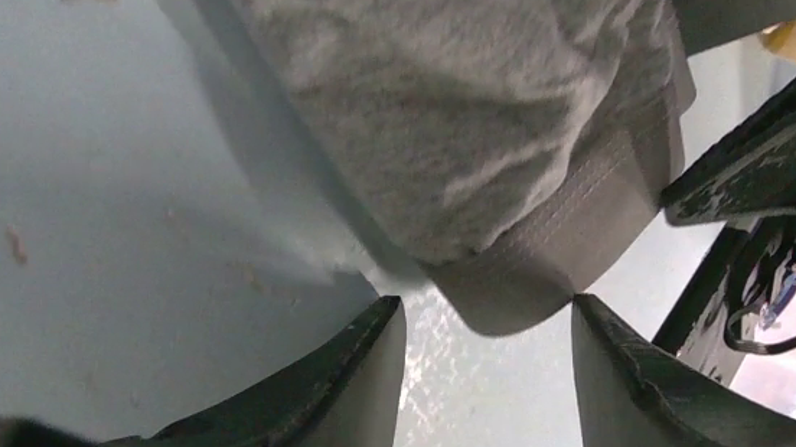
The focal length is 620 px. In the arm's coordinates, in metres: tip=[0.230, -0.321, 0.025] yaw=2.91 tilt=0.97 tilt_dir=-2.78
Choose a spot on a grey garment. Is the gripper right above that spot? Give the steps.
Grey garment: at (449, 2)
Going straight down, the gripper lands at: (483, 309)
Offset right in the image ≈ -0.023 m
Offset up in the image ≈ 0.071 m
Image right, in the arm's axes = (cos(yaw), sin(yaw)) = (cos(2.91), sin(2.91)) = (-0.973, 0.230)
Image up, in the arm's axes = (-sin(yaw), cos(yaw)) = (-0.230, -0.973)
Move = offset right × image right + offset up × image up = -0.023 × (-0.973, 0.230) + 0.071 × (-0.230, -0.973) = (0.006, -0.074) m
Target = tip + move = (0.230, -0.321) + (0.006, -0.074) = (0.236, -0.395) m
Length of the move = √(0.006² + (-0.074)²) = 0.074 m
Lined up (within 0.02 m)? 0.074 ≥ 0.02, so no
